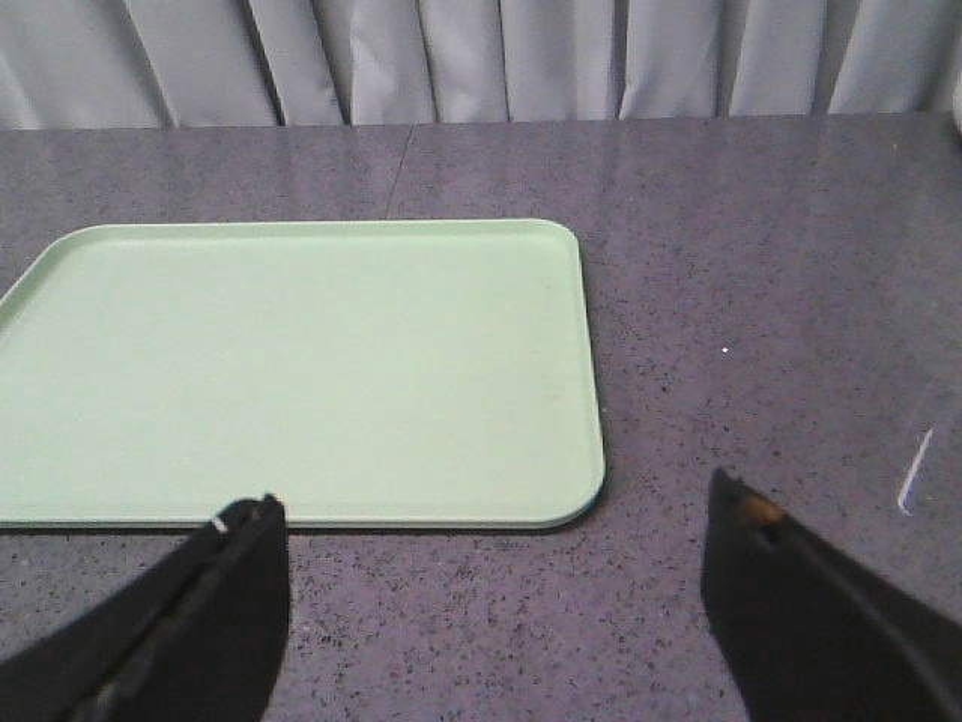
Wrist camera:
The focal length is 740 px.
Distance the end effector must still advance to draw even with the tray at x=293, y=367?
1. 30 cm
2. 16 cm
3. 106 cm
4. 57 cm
1. 30 cm
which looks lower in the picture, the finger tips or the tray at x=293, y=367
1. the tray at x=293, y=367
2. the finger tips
2. the finger tips
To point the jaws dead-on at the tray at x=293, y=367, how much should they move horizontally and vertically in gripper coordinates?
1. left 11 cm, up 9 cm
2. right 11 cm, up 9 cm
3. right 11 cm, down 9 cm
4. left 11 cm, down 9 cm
4. left 11 cm, down 9 cm
